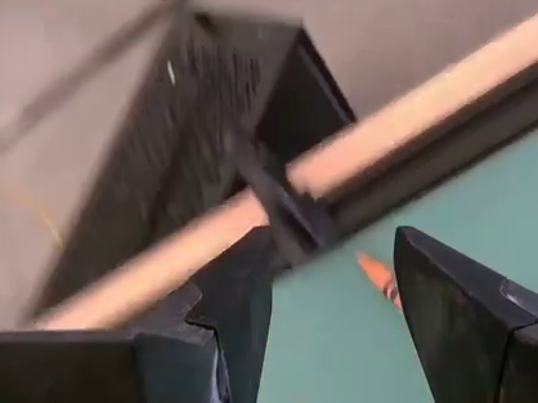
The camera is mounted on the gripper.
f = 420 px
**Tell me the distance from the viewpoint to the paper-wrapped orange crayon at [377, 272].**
about 18.8 cm

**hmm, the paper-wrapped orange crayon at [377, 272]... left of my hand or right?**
right

